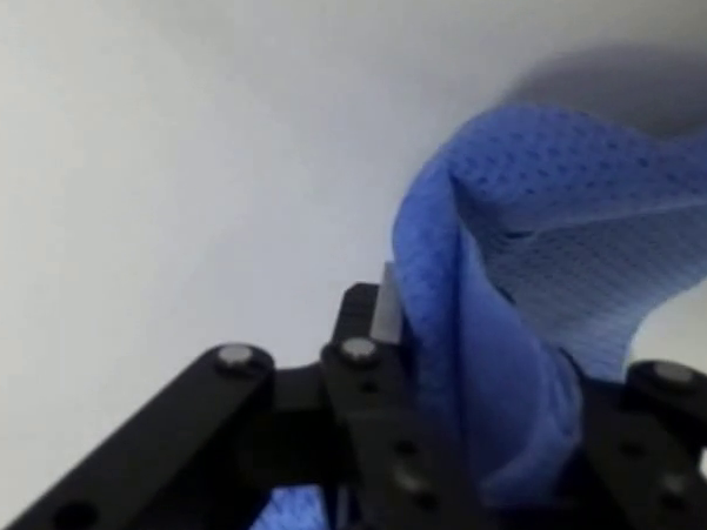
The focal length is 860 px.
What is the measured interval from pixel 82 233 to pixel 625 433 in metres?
0.129

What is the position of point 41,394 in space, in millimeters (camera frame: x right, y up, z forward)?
(-82, -34, 222)

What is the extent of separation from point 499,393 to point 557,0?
0.110 meters

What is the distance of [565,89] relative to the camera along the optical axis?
0.217 m

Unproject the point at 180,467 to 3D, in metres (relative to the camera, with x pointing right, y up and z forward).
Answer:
(-0.020, -0.024, 0.101)

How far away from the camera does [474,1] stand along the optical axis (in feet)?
0.620

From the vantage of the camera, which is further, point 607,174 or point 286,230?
point 286,230

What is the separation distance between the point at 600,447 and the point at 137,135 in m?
0.116

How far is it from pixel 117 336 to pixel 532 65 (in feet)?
0.404

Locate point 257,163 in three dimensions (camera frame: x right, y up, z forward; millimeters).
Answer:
(-22, 23, 197)

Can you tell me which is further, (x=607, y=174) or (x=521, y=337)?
(x=607, y=174)

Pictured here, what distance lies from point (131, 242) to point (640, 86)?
0.135 meters

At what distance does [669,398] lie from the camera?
0.126m

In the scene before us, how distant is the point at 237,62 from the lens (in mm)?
176

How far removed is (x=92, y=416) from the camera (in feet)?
0.773

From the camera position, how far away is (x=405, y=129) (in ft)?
0.677

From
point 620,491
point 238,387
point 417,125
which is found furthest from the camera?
point 417,125

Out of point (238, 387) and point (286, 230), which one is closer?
point (238, 387)

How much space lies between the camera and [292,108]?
0.190 m

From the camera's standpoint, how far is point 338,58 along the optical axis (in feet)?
0.609

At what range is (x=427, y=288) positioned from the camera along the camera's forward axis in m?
0.142

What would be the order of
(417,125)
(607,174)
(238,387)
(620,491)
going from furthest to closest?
(417,125), (607,174), (238,387), (620,491)

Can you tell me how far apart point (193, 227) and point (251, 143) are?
0.026 m
